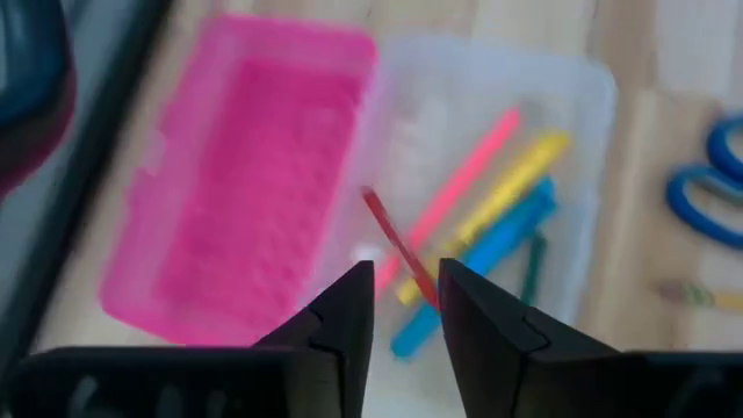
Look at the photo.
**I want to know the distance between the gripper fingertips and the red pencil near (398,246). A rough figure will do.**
Around 5 inches to the red pencil near (398,246).

